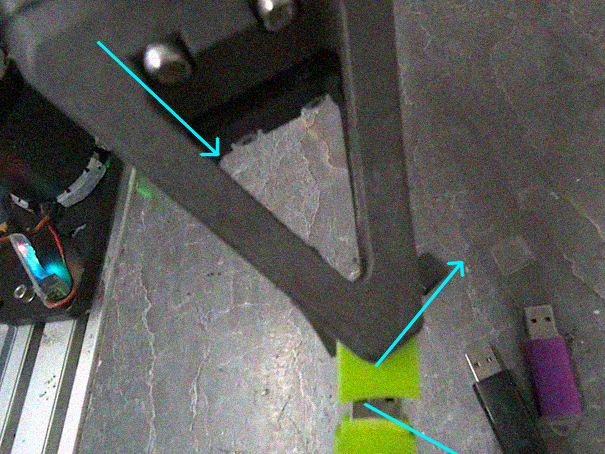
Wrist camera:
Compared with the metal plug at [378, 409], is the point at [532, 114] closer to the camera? No
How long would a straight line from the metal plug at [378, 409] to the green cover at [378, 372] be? 0.9 centimeters
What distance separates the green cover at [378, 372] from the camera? 8.4 centimeters
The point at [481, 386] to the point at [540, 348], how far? 3.1 centimeters
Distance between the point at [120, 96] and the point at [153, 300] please 19.3 centimeters
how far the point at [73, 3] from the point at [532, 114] 22.1 centimeters
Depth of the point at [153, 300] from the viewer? 25.3 centimeters
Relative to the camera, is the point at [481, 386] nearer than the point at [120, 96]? No
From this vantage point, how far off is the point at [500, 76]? 23.8 centimeters
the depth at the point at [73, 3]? 7.7 centimeters
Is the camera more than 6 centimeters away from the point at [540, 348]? Yes
